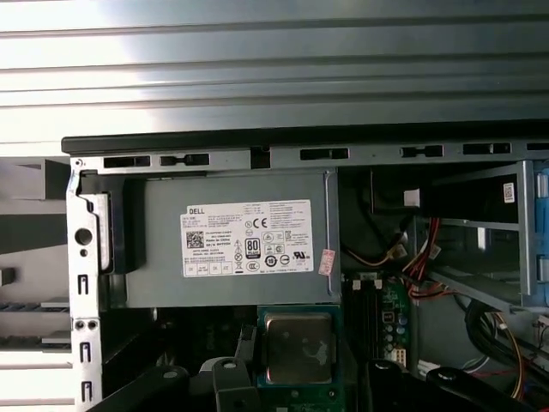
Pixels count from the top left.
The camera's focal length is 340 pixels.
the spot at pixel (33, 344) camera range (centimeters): 34
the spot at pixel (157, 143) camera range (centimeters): 19
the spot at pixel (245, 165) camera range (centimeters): 19
